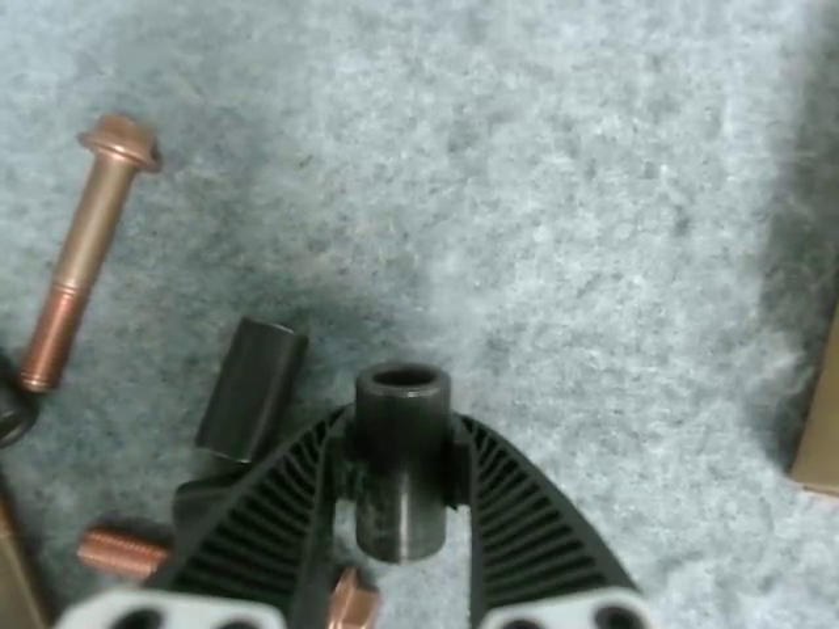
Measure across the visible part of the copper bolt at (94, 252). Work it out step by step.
Real size ≈ 6.4 cm
Endpoints: (68, 358), (127, 119)
Apparent size = √((127 − 68)² + (358 − 119)²) = 246 px
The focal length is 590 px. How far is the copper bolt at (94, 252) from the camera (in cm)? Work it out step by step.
Depth = focal length × real size ÷ apparent size = 590 × 6.4 ÷ 246 = 15.3 cm
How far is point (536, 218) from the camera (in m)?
0.160
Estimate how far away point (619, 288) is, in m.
0.156
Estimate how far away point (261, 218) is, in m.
0.160
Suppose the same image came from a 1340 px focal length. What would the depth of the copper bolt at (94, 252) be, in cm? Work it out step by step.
Depth = focal length × real size ÷ apparent size = 1340 × 6.4 ÷ 246 = 34.9 cm
